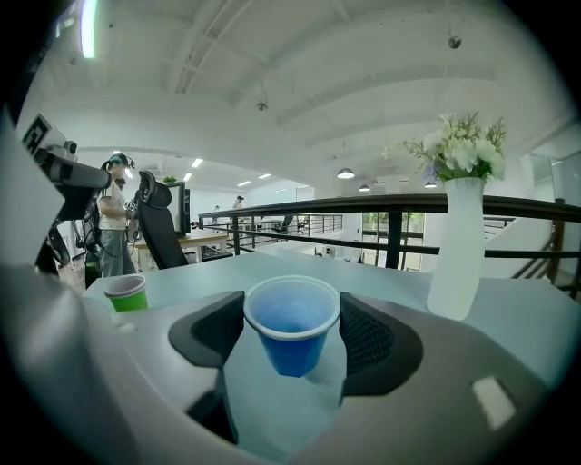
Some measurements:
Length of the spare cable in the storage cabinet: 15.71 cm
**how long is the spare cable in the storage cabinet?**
15.71 cm

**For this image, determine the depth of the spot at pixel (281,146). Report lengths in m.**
I'd say 3.75 m.

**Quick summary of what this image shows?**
A gripper's dark jaws are around a blue cup at a light blue table, with a green cup to the left and a white vase of flowers to the right.

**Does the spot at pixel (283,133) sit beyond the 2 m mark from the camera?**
yep

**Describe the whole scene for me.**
The view is a fisheye shot from a gripper, with two dark jaws on either side of a blue cup. A green cup and a white vase with pale flowers stand on the light blue table nearby. Behind it are a dark railing, an office chair and a person standing on the left, under a white ceiling with lights.

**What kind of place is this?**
It looks like a bright, open indoor workspace with a high white ceiling.

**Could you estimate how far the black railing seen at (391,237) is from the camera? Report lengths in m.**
I'd say 0.55 m.

